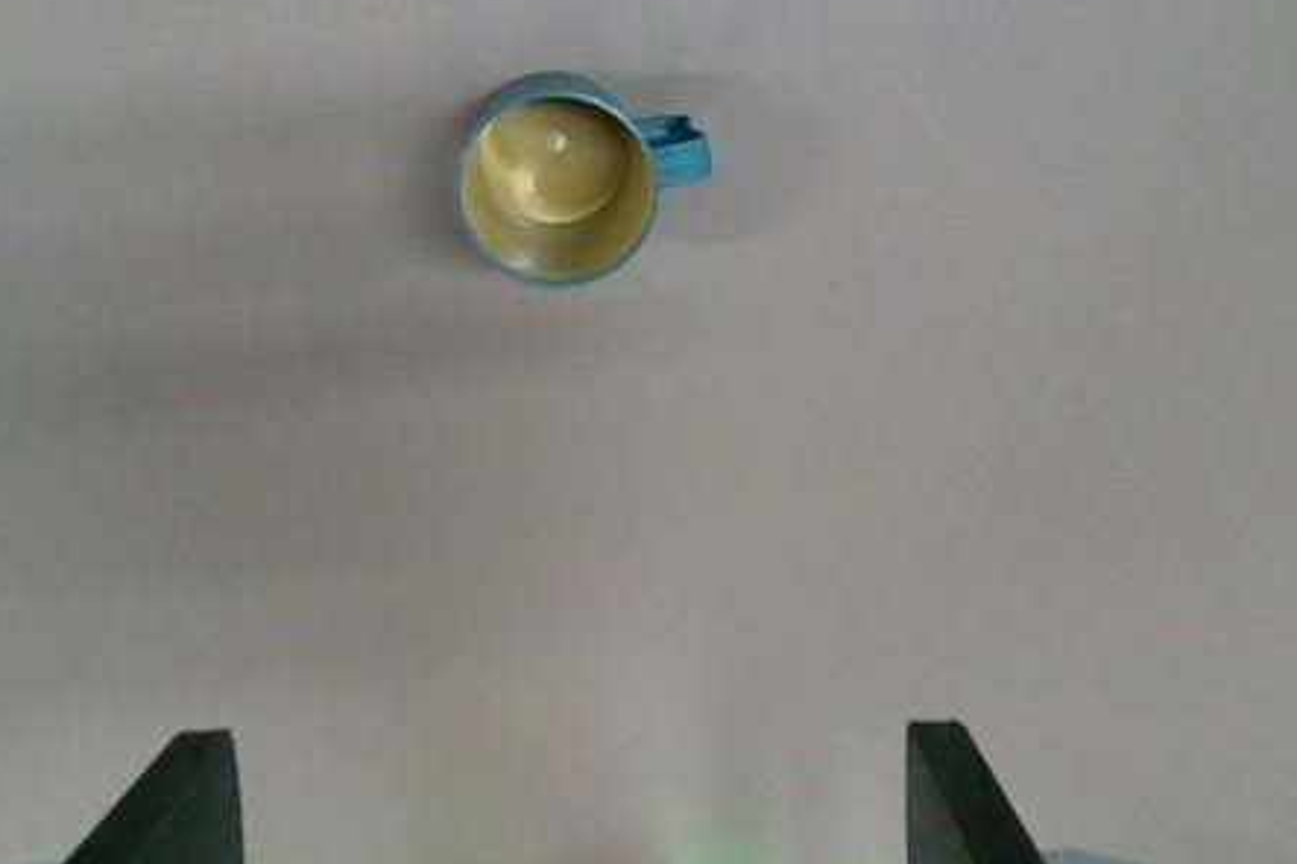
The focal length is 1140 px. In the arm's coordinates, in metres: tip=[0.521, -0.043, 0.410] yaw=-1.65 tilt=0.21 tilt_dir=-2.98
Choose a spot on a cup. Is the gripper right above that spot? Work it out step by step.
Cup: pixel (560, 183)
Going straight down, the gripper lands at: (572, 197)
Error right in the image ≈ -0.006 m
Error up in the image ≈ 0.007 m
Image right, in the arm's axes = (cos(yaw), sin(yaw)) = (cos(-1.65), sin(-1.65)) = (-0.079, -0.997)
Image up, in the arm's axes = (-sin(yaw), cos(yaw)) = (0.997, -0.079)
Move = error right × image right + error up × image up = -0.006 × (-0.079, -0.997) + 0.007 × (0.997, -0.079) = (0.007, 0.005) m
New position = tip + move = (0.521, -0.043) + (0.007, 0.005) = (0.528, -0.038) m
Distance to move = √(0.007² + 0.005²) = 0.009 m
Lined up (within 0.02 m)? 0.009 < 0.02, so yes
